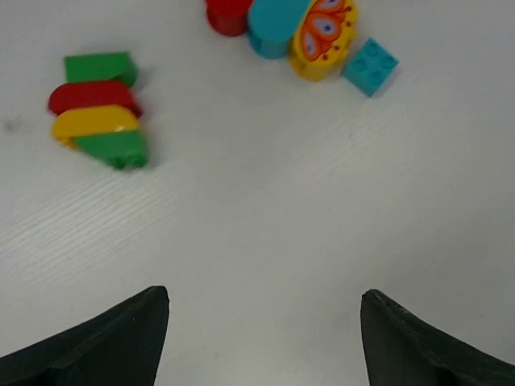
[request] Taking max over x of the image's centre point and the green brick at (110, 65), which would be picked, the centre or the object? Return JSON.
[reply] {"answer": "the centre"}
[request] If the gripper swept sideways toward the yellow lego at (325, 35), which of its sides, right or left, would the gripper reach last, as seen from the camera? Return JSON.
[reply] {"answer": "right"}
[request] Turning the image 90 degrees counterclockwise, in which half would the green brick at (110, 65) land, top or bottom? Return JSON.
[reply] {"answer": "bottom"}
